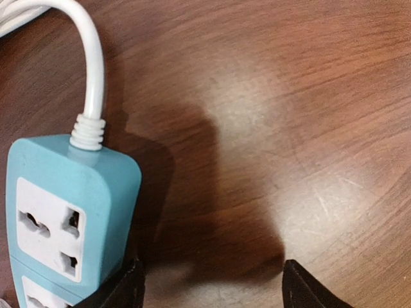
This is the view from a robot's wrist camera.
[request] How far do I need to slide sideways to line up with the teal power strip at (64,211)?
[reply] For the teal power strip at (64,211): 4.6cm to the left.
